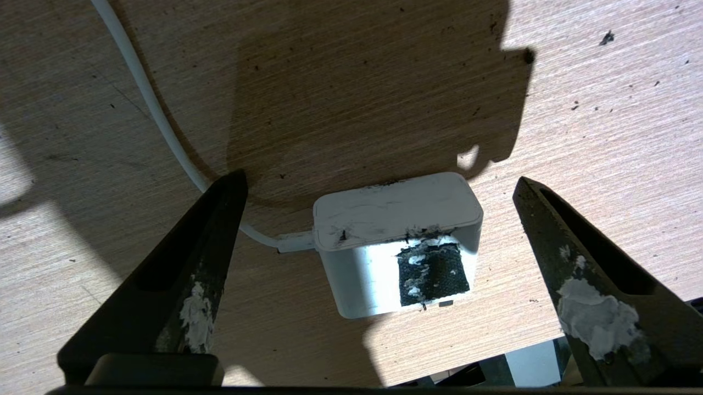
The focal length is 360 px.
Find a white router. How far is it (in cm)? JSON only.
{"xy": [396, 231], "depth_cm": 11.5}
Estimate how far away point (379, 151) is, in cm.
13.5
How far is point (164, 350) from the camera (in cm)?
6.6
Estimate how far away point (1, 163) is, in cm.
11.5
